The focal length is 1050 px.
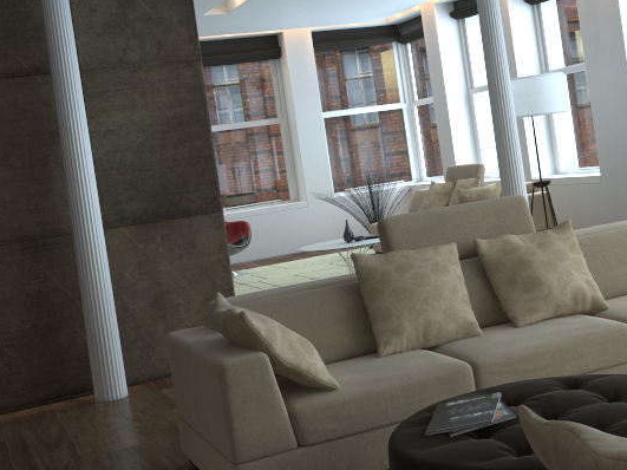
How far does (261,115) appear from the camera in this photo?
14467 mm

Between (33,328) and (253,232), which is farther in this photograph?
(253,232)

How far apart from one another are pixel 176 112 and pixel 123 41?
557mm

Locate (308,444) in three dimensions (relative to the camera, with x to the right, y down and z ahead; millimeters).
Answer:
(-12, 772, 3977)

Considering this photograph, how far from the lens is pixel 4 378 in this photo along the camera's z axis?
6.59 m

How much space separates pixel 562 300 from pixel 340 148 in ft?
33.6

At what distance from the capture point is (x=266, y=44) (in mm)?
14343

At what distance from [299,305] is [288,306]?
0.05m

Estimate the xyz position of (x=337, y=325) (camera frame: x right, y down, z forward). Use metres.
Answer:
(0.11, 0.39, 4.59)

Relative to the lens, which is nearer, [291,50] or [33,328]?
[33,328]

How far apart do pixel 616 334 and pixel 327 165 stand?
1015 centimetres

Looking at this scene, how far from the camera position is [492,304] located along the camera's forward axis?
15.8 feet

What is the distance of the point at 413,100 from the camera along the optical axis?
15072 millimetres

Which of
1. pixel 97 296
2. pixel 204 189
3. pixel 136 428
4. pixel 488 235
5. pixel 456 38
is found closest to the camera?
pixel 488 235

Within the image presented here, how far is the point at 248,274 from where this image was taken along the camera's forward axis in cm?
1225

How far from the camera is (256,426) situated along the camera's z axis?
12.8ft

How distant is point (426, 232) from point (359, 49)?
34.0 ft

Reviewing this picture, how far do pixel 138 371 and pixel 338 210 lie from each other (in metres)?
7.85

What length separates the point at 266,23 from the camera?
513 inches

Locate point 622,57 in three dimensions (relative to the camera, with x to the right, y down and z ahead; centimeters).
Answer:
(294, -168, 965)

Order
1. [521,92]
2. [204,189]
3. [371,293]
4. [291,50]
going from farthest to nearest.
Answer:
[291,50] > [521,92] > [204,189] > [371,293]

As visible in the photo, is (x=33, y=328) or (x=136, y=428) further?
(x=33, y=328)

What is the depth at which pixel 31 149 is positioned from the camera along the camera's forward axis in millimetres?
6595
